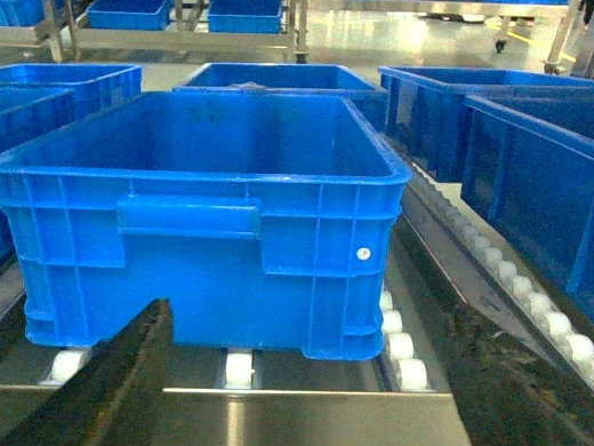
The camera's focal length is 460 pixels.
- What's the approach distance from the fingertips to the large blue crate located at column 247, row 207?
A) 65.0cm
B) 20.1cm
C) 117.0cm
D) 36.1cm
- B
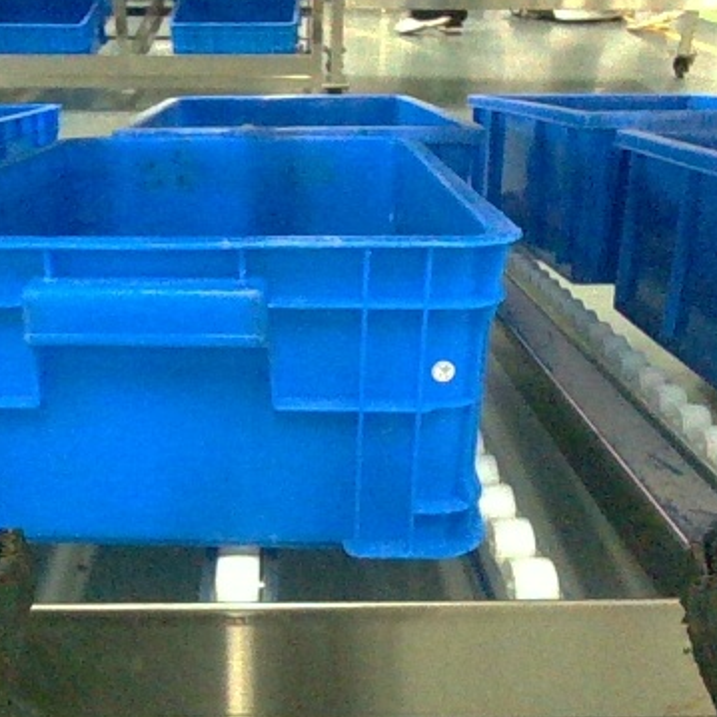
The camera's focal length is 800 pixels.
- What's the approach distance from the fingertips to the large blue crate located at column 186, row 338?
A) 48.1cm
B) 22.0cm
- B
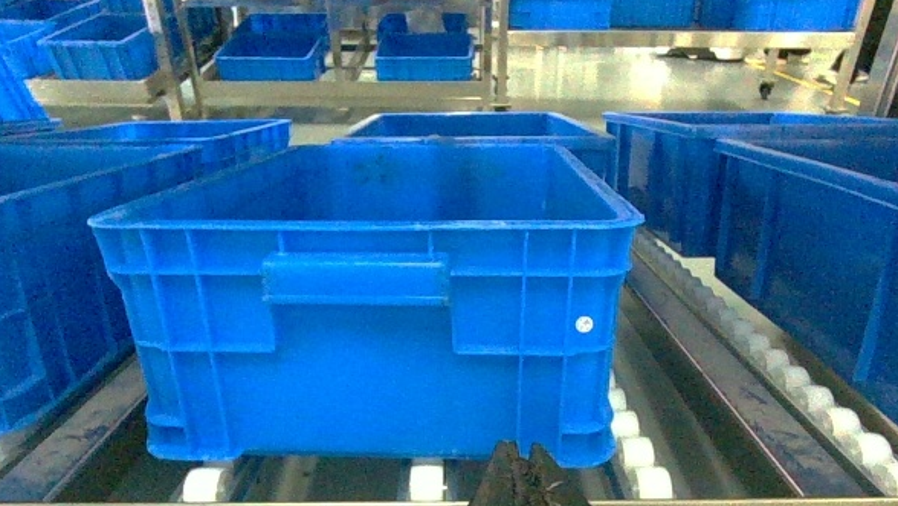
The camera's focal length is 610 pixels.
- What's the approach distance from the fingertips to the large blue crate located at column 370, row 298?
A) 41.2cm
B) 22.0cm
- B
